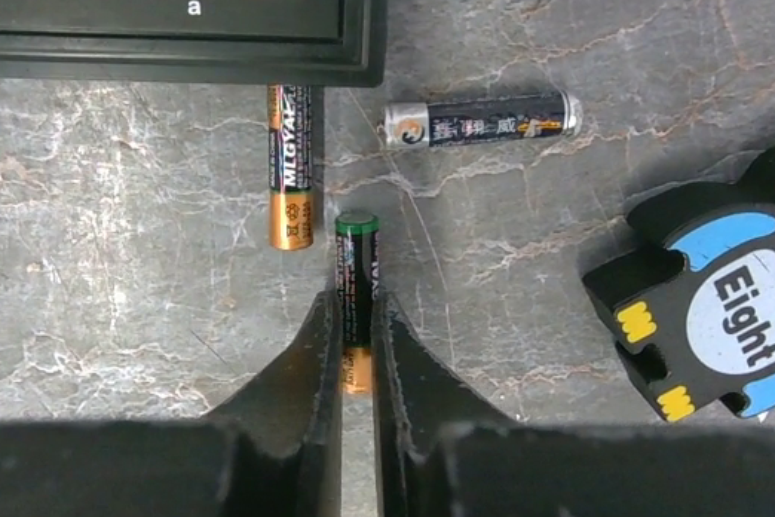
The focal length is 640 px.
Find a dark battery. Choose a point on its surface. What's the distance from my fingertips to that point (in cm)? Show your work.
Where the fingertips would meet: pixel (359, 304), depth ≈ 15.0 cm
Dark battery: pixel (533, 115), depth ≈ 13.3 cm
Forward = object depth - fingertip depth = 13.3 - 15.0 = -1.7 cm
Right of the fingertips ≈ 3.6 cm
Down from the fingertips ≈ -4.1 cm
Distance = √(forward² + right² + down²) = √((-1.7)² + 3.6² + (-4.1)²) = 5.7 cm
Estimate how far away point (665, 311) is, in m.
0.140
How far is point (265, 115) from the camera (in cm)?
13.9
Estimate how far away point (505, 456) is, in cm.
3.3
